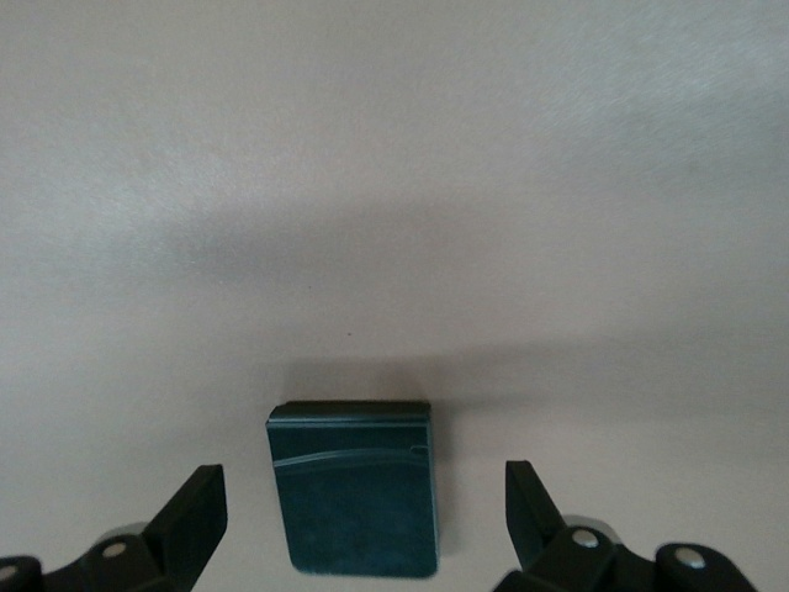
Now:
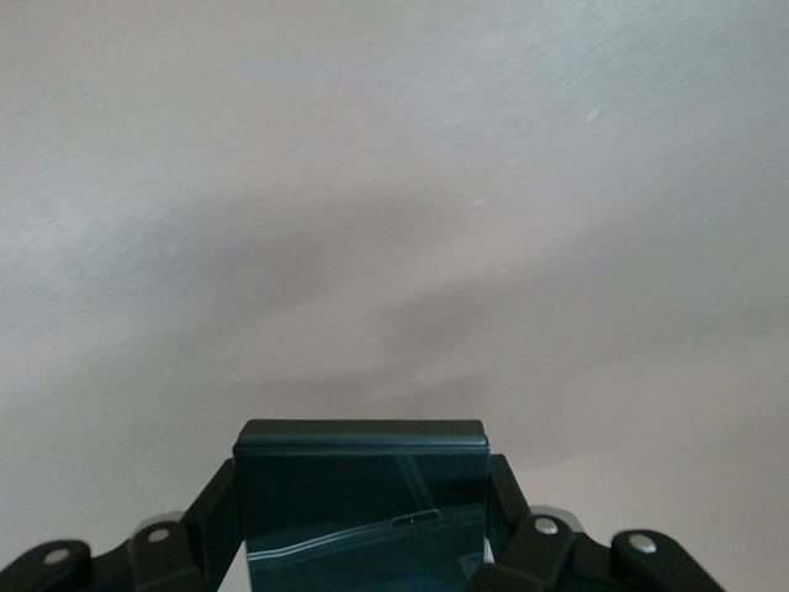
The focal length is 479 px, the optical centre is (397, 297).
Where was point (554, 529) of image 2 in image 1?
on the gripper
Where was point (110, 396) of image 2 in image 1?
[335, 263]
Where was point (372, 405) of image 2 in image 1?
[635, 330]
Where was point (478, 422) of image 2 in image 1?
moved
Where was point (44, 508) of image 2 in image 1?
[230, 379]
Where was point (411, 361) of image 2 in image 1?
[699, 285]
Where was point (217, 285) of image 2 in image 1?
[497, 150]
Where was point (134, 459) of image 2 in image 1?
[340, 343]
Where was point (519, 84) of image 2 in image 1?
out of view
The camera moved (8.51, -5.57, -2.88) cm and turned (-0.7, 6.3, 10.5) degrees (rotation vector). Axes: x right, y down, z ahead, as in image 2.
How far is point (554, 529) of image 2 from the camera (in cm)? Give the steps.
In image 1: it moves with the camera, so can't triangulate
Depth by eye ≈ 10.6 cm
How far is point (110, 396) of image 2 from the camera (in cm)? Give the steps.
In image 1: (335, 263)
Lens distortion: small
With the camera's turn undone = (335, 263) rotated by (0.7, -6.3, -10.5) degrees = (275, 273)
Parallax in x = 275 - 110 = 165 px
Pixels from centre = 275 - 397 = -122 px
Depth = (focal length × move right - pixels from centre × move ahead) / parallax = (479 × 8.51 - (-122) × (-2.88)) / 165 = (4076.29 - 351.36) / 165 = 3724.93 / 165 = 22.6 cm
